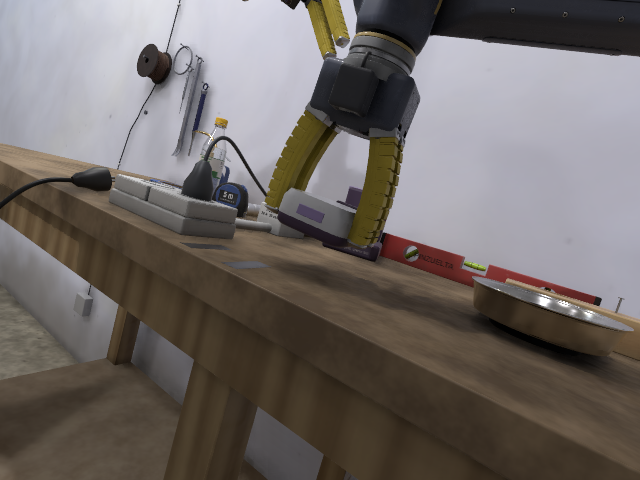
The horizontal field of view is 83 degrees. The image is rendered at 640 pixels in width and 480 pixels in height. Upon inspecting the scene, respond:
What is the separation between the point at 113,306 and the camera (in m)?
1.467

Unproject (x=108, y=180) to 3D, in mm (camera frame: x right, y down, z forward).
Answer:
(-316, -89, 542)

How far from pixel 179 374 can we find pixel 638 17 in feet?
4.423

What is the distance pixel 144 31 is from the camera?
147.4 cm

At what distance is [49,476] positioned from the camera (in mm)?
796

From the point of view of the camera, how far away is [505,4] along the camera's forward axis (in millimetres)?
287

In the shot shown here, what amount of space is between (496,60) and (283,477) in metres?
1.145

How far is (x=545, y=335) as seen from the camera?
1.085 ft

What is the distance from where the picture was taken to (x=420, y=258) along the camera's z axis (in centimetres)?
75.1

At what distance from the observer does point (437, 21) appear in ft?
1.067

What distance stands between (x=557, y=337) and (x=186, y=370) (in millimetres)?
1159

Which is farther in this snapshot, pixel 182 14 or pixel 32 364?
pixel 32 364

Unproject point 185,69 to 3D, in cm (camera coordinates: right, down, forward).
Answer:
(-48.9, -62.0, 131.7)

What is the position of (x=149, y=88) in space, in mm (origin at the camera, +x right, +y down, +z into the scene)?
(-673, -598, 1430)

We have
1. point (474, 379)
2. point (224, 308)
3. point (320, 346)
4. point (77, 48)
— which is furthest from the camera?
point (77, 48)

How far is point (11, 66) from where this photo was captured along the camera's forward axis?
222.3 cm

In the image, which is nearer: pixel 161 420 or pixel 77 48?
pixel 161 420

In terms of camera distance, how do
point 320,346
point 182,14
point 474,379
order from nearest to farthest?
point 474,379 → point 320,346 → point 182,14

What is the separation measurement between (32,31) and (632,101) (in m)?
2.805

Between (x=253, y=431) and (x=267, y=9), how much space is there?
1.268m

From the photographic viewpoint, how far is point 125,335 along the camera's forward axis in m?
1.263

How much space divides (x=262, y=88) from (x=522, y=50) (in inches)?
27.62

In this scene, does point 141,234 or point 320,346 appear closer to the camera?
point 320,346
